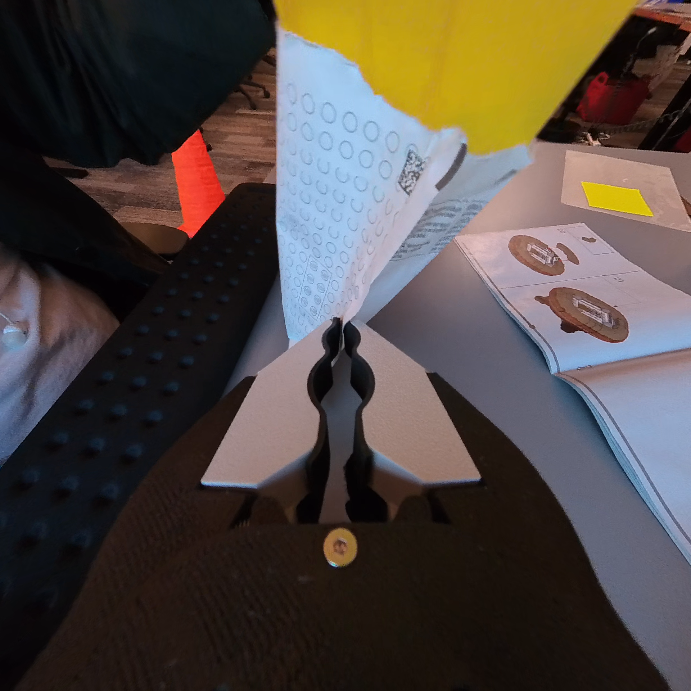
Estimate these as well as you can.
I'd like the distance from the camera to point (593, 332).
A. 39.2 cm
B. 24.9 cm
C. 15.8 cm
B. 24.9 cm
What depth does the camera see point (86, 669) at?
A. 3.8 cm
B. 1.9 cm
A. 3.8 cm
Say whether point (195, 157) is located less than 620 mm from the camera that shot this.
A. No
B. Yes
A. No
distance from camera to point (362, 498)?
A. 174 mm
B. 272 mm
A. 174 mm
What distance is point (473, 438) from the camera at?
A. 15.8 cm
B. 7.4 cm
B. 7.4 cm
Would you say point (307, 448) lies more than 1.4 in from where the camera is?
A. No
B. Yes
B. Yes
